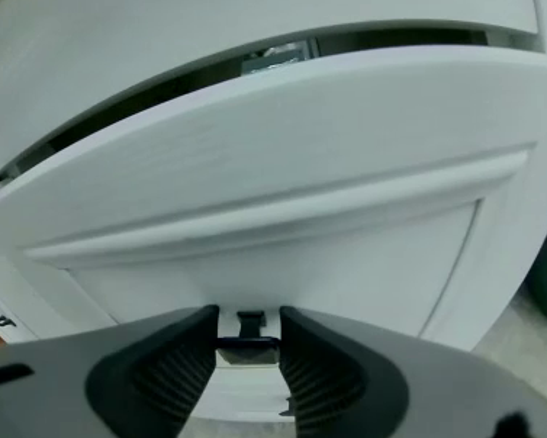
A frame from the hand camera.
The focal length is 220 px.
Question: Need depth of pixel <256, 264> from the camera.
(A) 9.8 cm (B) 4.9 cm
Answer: (A) 9.8 cm

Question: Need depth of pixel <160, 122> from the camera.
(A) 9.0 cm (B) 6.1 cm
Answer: (B) 6.1 cm

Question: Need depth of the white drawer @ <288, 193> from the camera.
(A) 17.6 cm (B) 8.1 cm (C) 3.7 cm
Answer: (B) 8.1 cm

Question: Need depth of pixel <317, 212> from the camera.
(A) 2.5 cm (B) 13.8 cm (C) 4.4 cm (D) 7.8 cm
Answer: (D) 7.8 cm

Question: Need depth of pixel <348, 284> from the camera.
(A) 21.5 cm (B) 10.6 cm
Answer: (B) 10.6 cm

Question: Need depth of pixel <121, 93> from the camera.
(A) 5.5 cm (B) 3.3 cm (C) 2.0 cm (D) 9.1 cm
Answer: (A) 5.5 cm

